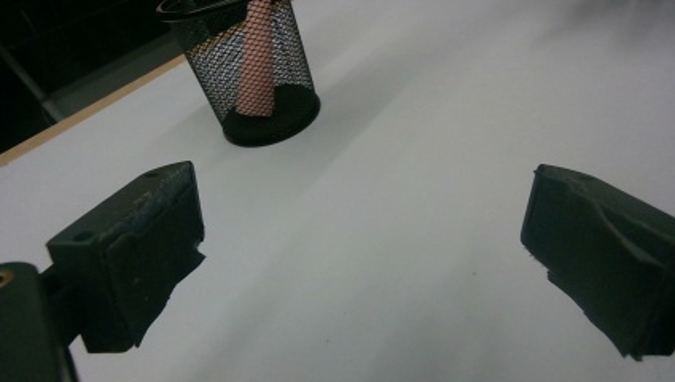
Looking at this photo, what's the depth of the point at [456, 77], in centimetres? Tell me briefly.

In camera coordinates, the point at [456, 77] has a depth of 27.7 cm.

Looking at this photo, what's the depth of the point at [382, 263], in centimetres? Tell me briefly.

In camera coordinates, the point at [382, 263] has a depth of 16.6 cm.

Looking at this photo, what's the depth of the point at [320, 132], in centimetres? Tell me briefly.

In camera coordinates, the point at [320, 132] has a depth of 25.7 cm.

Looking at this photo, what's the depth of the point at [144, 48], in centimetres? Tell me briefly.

In camera coordinates, the point at [144, 48] has a depth of 158.3 cm.

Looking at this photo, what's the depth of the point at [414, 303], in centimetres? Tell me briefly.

In camera coordinates, the point at [414, 303] has a depth of 14.8 cm.

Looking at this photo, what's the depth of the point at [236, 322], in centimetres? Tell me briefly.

In camera coordinates, the point at [236, 322] has a depth of 15.9 cm.

